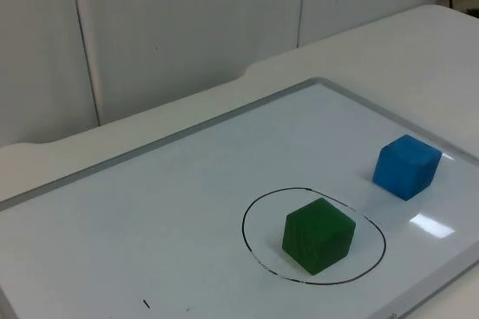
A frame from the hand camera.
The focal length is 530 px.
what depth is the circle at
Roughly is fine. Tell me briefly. The circle is at a depth of 60 centimetres.
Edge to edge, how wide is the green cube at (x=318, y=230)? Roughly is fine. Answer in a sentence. The true width of the green cube at (x=318, y=230) is 7 centimetres.
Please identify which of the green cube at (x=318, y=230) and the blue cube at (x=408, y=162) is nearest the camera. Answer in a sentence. In this photo, of the green cube at (x=318, y=230) and the blue cube at (x=408, y=162), the one closer to the camera is the green cube.
